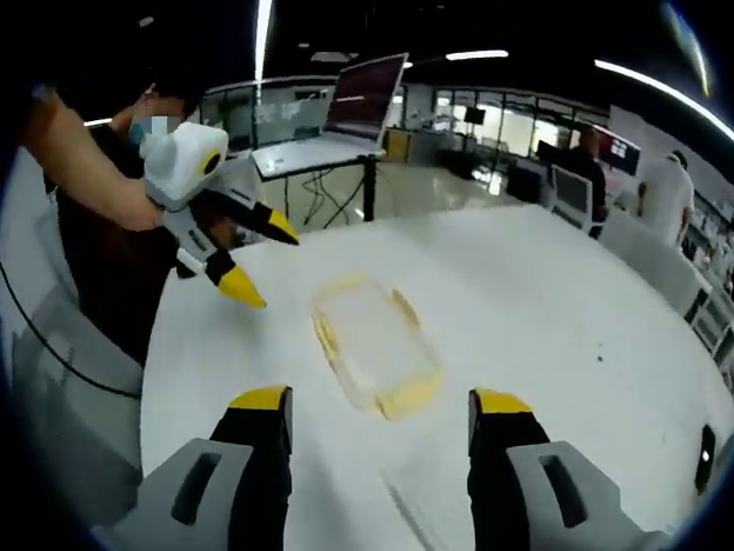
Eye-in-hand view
Prompt: Which of the point at (402, 273) and the point at (500, 418) is the camera farther from?
Response: the point at (402, 273)

Prompt: Please tell me the depth of the point at (429, 128) as seen from the camera.
Response: 474.9 cm

Prompt: Is the distance from the camera to the point at (499, 245) smaller than the distance from the camera to the point at (419, 464)? Answer yes or no.
Response: no

Prompt: In three-dimensional space, how far apart are the point at (214, 420) and the point at (499, 245)?
Response: 57.4 cm

Prompt: Which of the point at (281, 311) and the point at (214, 420) is at the greater distance from the camera?
Response: the point at (281, 311)

Prompt: Estimate how far the point at (281, 311) lies from the point at (429, 128) in the physical scene.
Response: 574.1 cm

